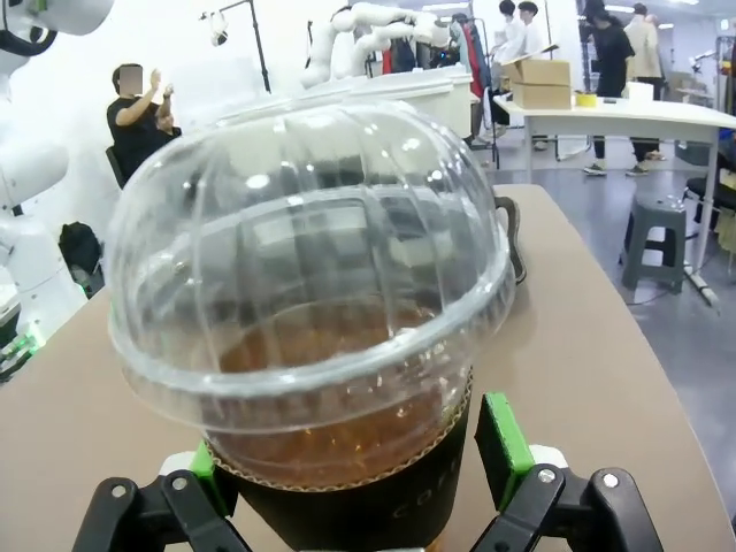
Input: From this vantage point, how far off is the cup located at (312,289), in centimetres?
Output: Looks like 6.4 cm.
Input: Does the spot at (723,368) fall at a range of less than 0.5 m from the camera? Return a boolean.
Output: False
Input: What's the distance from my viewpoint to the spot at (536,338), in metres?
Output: I'd say 0.274 m.
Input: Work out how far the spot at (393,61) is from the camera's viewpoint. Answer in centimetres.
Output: 334.2 cm from the camera.
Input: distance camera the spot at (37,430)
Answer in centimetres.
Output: It's about 25.4 cm away.
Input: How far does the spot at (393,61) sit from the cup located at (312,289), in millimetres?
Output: Roughly 3848 mm in a straight line.
